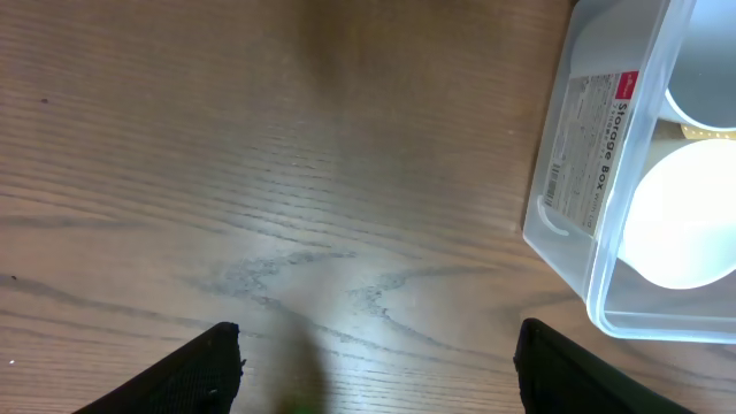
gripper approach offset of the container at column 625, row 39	124 millimetres
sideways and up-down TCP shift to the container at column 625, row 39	right 123 millimetres; up 67 millimetres
